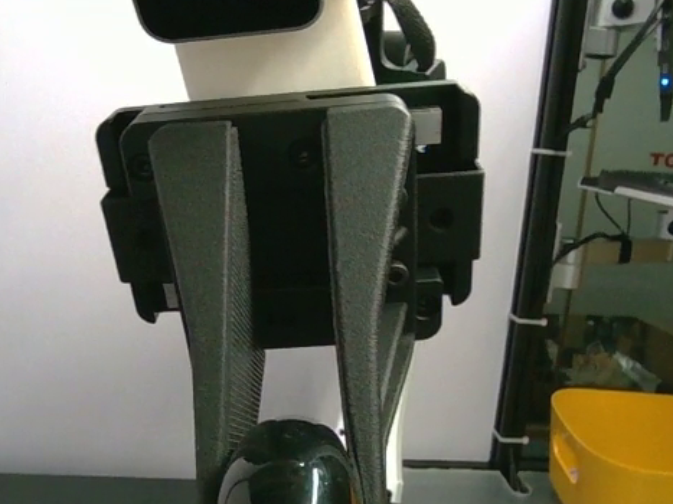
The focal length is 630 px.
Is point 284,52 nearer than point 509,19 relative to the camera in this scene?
Yes

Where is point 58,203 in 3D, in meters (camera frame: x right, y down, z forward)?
(-0.328, -0.057, 0.716)

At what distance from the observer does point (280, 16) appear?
0.462ft

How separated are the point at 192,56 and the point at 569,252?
0.697 metres

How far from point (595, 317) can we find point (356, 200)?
312.3 cm

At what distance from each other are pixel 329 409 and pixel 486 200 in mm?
326

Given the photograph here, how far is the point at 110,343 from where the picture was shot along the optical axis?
0.748 m

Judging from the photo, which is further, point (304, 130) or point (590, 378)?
point (590, 378)

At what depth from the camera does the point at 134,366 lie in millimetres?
756

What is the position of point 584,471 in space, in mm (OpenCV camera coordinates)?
(260, 232, 672)

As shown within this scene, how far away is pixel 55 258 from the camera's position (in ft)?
2.380

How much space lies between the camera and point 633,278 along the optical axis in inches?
113.28

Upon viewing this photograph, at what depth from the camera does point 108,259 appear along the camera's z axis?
734mm

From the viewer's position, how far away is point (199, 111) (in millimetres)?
147

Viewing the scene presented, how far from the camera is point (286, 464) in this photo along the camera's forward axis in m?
0.091

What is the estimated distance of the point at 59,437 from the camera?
2.478 feet

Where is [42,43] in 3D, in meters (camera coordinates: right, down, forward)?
(-0.330, -0.234, 0.685)

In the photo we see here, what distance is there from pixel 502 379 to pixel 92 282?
530mm

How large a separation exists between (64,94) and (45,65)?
37 mm

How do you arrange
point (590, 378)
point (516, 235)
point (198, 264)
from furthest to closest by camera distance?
point (590, 378)
point (516, 235)
point (198, 264)

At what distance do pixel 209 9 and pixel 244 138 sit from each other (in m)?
0.029

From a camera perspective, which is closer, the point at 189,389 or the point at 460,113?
the point at 460,113

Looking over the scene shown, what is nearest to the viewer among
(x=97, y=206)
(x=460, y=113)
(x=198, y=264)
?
(x=198, y=264)
